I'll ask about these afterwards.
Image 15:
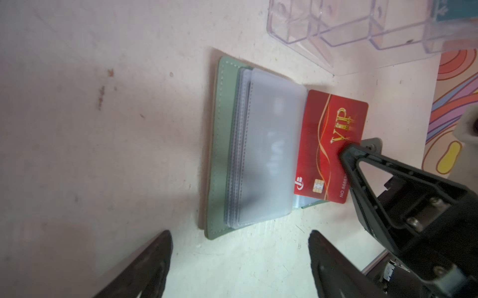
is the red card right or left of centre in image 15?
right
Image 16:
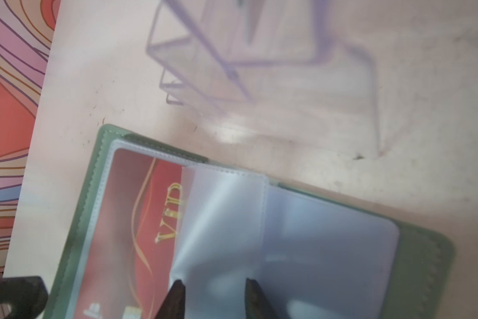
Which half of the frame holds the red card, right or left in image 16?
left
